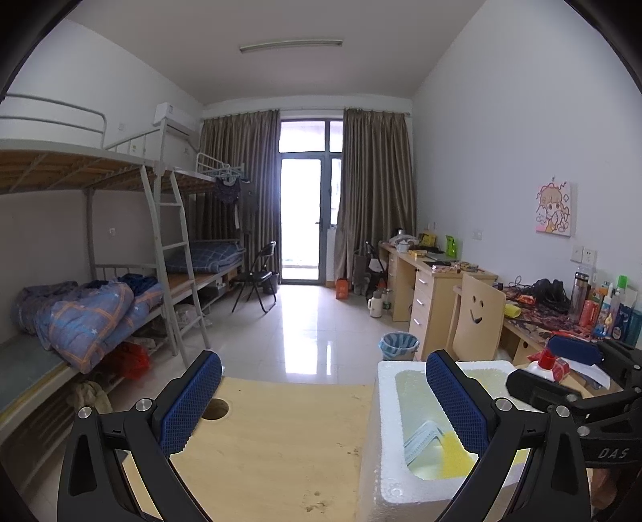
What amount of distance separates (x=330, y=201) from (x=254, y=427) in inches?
139.33

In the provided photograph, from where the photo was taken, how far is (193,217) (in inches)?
137.04

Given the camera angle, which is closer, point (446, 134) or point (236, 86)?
point (446, 134)

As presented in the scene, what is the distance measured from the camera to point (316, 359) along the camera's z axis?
1.838 meters

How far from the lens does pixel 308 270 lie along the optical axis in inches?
151.83

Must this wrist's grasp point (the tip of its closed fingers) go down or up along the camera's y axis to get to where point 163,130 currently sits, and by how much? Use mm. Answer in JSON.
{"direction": "up", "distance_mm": 1139}

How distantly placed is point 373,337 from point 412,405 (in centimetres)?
204.1

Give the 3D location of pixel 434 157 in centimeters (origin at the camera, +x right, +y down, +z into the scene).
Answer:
(137.4, -150.4, 256.4)

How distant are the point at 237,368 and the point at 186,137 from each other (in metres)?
3.407

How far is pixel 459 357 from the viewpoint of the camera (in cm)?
109.3

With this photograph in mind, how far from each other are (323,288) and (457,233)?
82.57 inches

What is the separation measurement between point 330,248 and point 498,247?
254.3 centimetres

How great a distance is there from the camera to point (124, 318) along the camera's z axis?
3.564 ft

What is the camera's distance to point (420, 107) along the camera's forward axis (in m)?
2.688

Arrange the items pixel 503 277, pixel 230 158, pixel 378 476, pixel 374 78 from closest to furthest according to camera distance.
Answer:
pixel 378 476
pixel 503 277
pixel 374 78
pixel 230 158

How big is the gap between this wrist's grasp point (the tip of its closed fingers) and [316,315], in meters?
2.590

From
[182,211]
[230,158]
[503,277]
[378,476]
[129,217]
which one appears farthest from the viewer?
[230,158]

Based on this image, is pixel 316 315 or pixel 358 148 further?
pixel 358 148

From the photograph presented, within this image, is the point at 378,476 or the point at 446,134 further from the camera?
the point at 446,134

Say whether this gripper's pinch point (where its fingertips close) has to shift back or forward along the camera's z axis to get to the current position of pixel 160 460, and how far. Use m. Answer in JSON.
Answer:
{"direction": "back", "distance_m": 0.090}

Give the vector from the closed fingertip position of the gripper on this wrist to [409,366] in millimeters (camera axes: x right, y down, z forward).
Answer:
(97, 62, 123)

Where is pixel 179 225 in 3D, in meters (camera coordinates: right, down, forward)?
(-2.108, -0.797, 3.150)

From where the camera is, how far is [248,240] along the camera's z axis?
11.548ft

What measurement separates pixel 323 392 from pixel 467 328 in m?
0.889

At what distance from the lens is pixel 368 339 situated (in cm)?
218.2

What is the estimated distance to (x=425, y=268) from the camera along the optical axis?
1.688 meters

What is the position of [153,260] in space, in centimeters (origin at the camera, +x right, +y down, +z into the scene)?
(-214.9, -24.3, 259.0)
